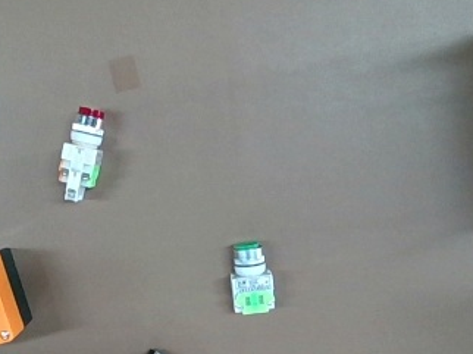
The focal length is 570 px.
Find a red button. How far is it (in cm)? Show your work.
Location: (85, 152)
Opposite edges: (72, 202), (92, 108)
Apparent size = √((92 - 72)² + (202 - 108)²) = 96 px
Real size ≈ 8.4 cm
Distance = focal length × real size / apparent size = 570 × 8.4 / 96 = 49.9 cm
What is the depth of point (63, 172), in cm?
50.0
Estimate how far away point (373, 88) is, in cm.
51.3
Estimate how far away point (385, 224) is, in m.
0.531
